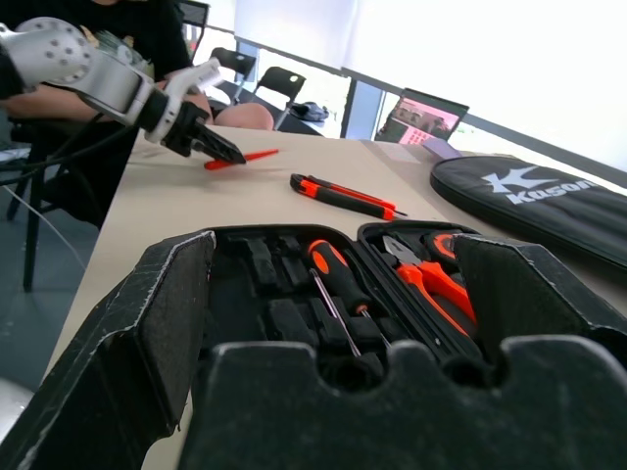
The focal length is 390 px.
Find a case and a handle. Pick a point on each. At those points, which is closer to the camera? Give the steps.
Case: at (218, 312), depth ≈ 25.3 cm
Handle: at (331, 266), depth ≈ 30.1 cm
Comparison: 25.3 < 30.1
Closer: case
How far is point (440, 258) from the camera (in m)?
0.34
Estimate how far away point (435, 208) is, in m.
0.51
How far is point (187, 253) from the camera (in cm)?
8.2
